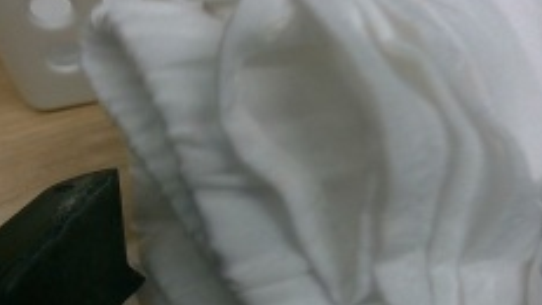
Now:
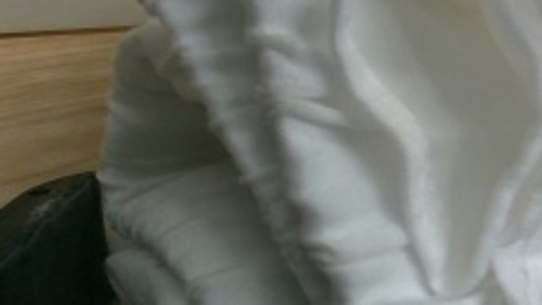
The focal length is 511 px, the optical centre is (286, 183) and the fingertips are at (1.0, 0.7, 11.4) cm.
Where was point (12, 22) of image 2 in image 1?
[72, 98]
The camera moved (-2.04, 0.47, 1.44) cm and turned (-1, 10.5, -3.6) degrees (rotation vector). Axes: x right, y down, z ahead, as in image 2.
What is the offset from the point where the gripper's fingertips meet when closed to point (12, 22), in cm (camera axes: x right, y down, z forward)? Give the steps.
Match in image 1: (72, 98)
Lens distortion: small
With the camera's turn undone = (72, 98) rotated by (1, -10.5, 3.6) degrees = (-43, 62)
Shift in x = -43 − 12 = -55 px
Pixels from centre = -43 − 286 = -329 px
Depth = (focal length × move right − pixels from centre × move ahead) / shift = (511 × (-2.04) − (-329) × 1.44) / (-55) = (-1042.44 − (-473.76)) / (-55) = -568.68 / (-55) = 10.3 cm
Right of the camera = (x − centre x) × depth / focal length = (12 − 286) × 10.3 / 511 = -5.5 cm
Down from the camera = (y − centre y) × depth / focal length = (22 − 183) × 10.3 / 511 = -3.2 cm
From the fingertips = (right, down, depth) − fingertips = (-5.5, -3.2, 10.3) − (1.0, 0.7, 11.4) = (-6.5, -3.9, -1.1) cm
Would the fingertips close on that exact spot? no
